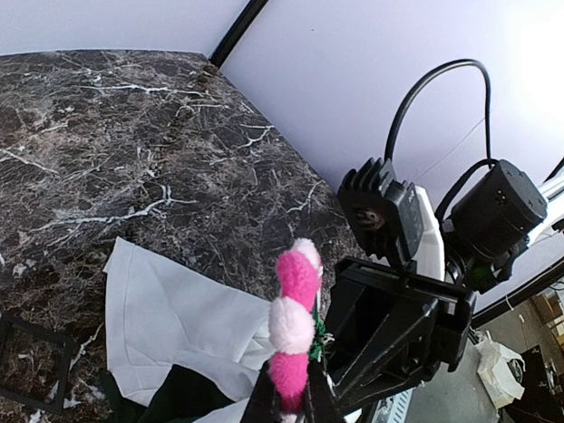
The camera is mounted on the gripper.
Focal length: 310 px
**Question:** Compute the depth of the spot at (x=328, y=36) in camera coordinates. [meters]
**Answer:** 0.657 m

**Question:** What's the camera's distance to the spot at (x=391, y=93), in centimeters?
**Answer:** 63.5 cm

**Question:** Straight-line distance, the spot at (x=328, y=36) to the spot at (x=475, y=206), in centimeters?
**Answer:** 61.8 cm

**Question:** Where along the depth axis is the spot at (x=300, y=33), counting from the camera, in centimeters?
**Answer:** 68.6 cm

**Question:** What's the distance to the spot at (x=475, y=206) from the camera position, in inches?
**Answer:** 7.8 in

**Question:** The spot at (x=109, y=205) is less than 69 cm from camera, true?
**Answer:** Yes

